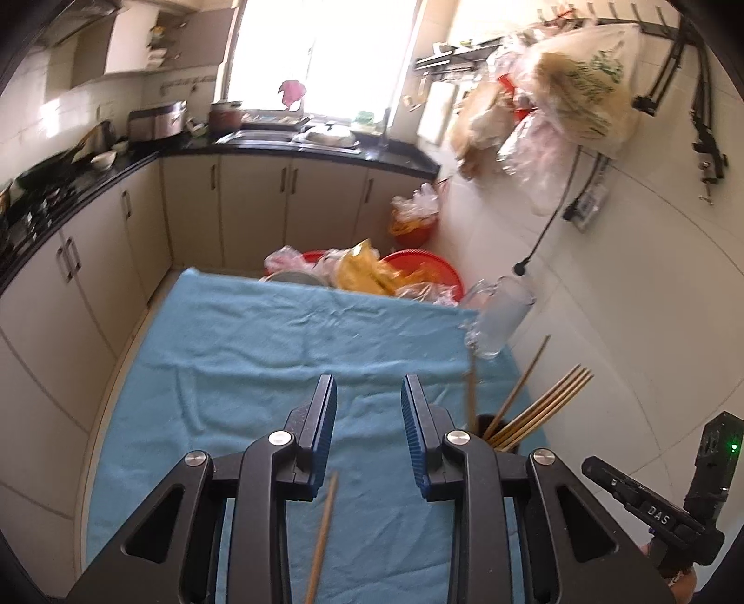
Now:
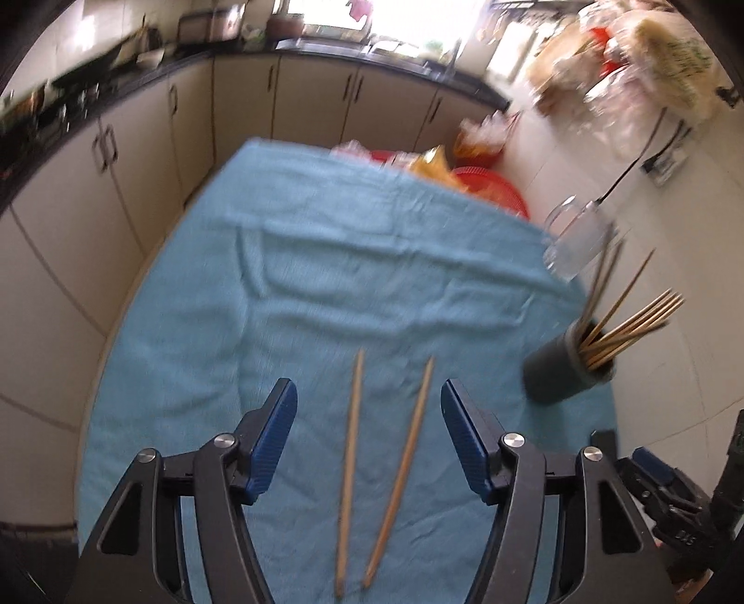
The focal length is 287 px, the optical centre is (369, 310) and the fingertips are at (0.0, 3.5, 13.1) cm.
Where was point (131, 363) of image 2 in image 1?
[111, 482]
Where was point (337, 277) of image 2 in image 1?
[255, 409]
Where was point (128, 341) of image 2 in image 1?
[106, 465]
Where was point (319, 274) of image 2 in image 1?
[241, 408]
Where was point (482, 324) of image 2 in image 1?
[387, 431]
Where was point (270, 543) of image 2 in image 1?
out of view
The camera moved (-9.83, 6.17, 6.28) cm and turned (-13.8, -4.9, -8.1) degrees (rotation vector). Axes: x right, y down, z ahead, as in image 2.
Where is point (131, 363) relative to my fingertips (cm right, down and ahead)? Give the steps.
Same point in image 1: (111, 482)
Lens distortion: too large to triangulate
Depth ≈ 19.9 cm
Right of the camera ≈ -22.7 cm
Down from the camera ≈ 5.1 cm
From the fingertips = (right, down, depth) - fingertips = (-22.7, 5.1, 19.9) - (0.0, 3.5, 13.1) = (-22.7, 1.6, 6.8) cm
If I closed now, would that point be between the fingertips? no
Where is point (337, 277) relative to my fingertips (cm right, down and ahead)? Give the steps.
Same point in image 1: (255, 409)
Lens distortion: too large to triangulate
Depth ≈ 31.5 cm
Right of the camera = (x - centre x) · depth / focal length = (337 - 369) · 31.5 / 287 = -3.5 cm
Down from the camera = (y - centre y) · depth / focal length = (277 - 310) · 31.5 / 287 = -3.6 cm
From the fingertips = (right, down, depth) - fingertips = (-3.5, -3.6, 31.5) - (0.0, 3.5, 13.1) = (-3.5, -7.1, 18.4) cm
If I closed now, would that point be between the fingertips? no
